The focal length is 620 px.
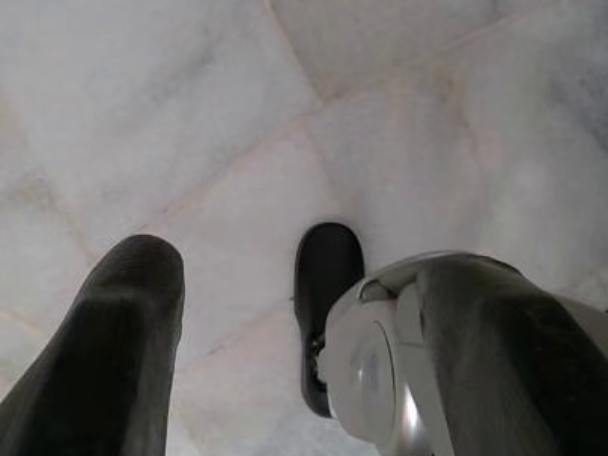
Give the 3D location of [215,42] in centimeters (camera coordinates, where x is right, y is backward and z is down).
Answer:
(-9.1, -62.2, -19.0)

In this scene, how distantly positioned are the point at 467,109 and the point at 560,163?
11.1 centimetres

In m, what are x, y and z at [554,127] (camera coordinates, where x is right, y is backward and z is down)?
(0.255, -0.645, -0.103)

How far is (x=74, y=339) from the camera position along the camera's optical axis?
0.219 feet

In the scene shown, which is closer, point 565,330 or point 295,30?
point 565,330

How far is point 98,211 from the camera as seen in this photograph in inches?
24.33

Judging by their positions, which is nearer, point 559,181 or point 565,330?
point 565,330

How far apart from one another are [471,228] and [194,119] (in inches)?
11.99

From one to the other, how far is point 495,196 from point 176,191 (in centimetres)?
32.7

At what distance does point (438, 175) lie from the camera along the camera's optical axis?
25.10 inches

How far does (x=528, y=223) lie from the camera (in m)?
0.645

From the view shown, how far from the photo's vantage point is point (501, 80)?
0.641 meters

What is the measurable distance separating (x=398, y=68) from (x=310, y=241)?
19.8 cm

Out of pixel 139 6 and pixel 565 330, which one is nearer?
pixel 565 330

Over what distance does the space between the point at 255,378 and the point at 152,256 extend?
558 mm

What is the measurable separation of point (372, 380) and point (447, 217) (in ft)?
1.222

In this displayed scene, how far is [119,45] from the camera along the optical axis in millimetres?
616

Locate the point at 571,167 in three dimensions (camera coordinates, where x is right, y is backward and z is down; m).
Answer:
(0.272, -0.647, -0.062)

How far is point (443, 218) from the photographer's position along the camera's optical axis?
0.638 metres

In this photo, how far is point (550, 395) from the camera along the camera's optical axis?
66mm

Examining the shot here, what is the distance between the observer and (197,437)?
626 mm
